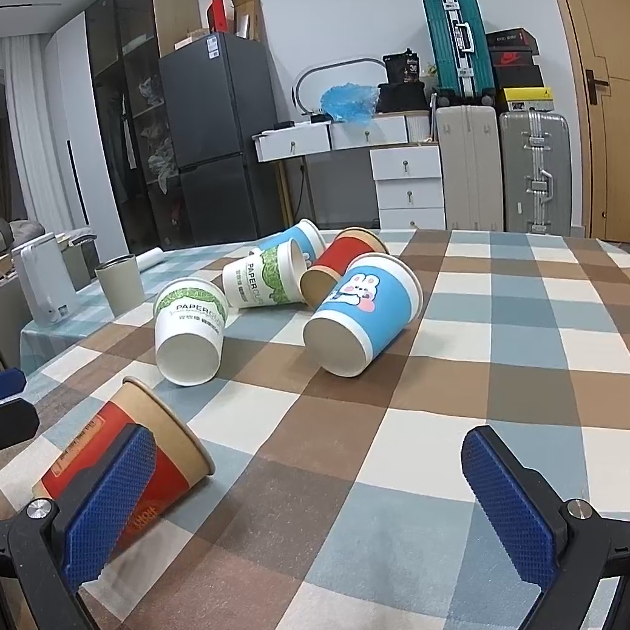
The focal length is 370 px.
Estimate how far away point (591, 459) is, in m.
0.16
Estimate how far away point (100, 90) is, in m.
2.17
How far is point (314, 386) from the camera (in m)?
0.28
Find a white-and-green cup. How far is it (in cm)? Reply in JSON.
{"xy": [192, 308], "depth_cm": 29.9}
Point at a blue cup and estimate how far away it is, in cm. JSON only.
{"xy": [377, 297], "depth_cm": 27.3}
